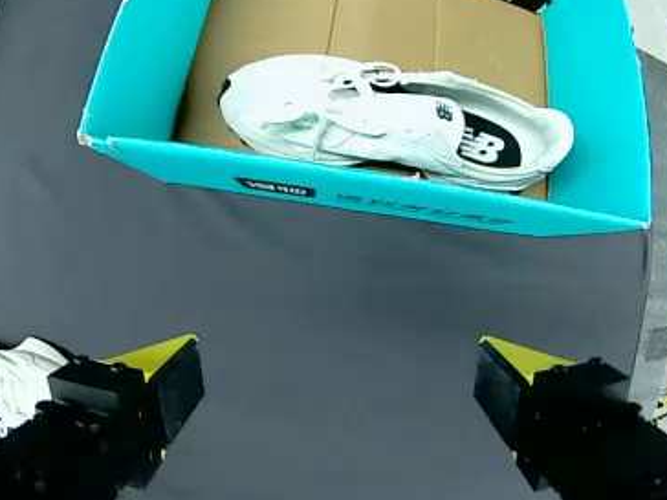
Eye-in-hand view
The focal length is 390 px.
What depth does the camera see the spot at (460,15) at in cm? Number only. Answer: 35.8
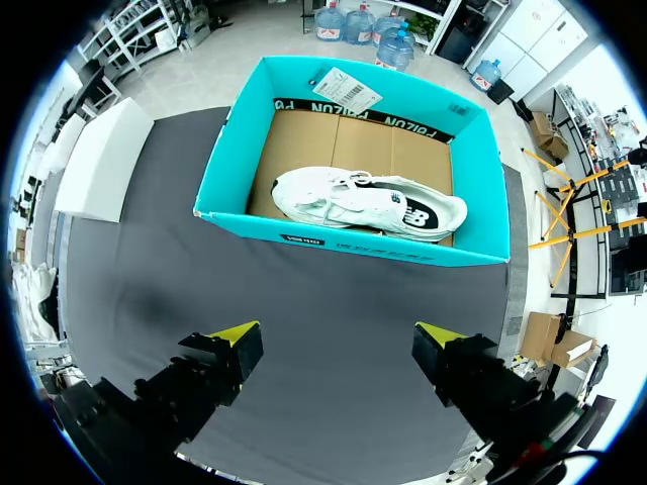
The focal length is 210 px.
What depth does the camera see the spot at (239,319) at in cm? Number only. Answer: 33.1
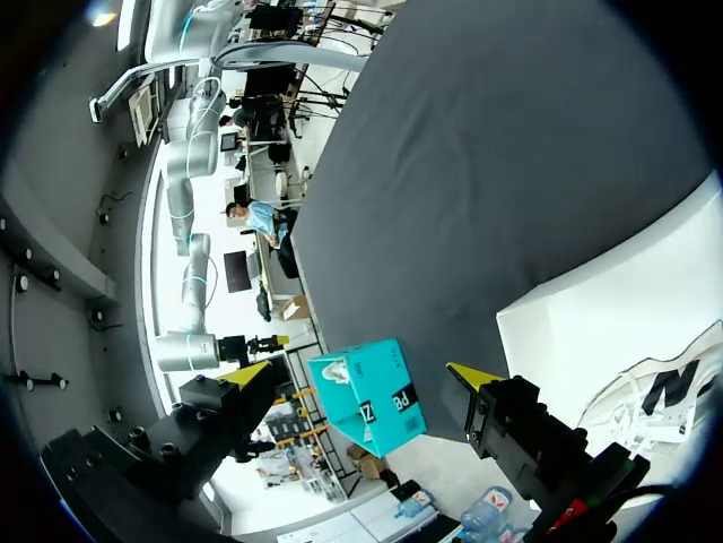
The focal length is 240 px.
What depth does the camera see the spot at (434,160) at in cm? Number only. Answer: 38.7
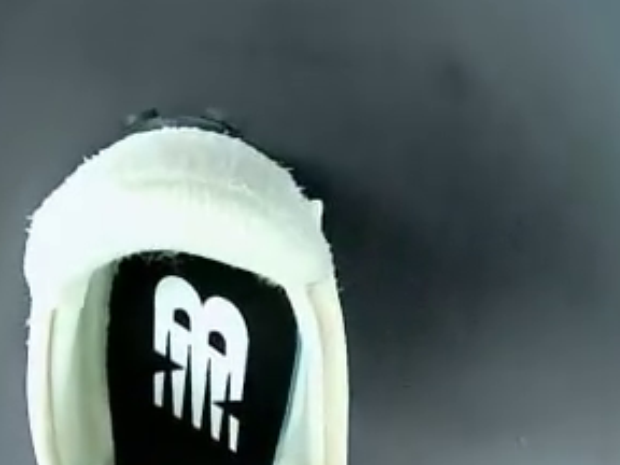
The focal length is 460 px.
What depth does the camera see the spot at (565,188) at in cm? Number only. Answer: 20.2
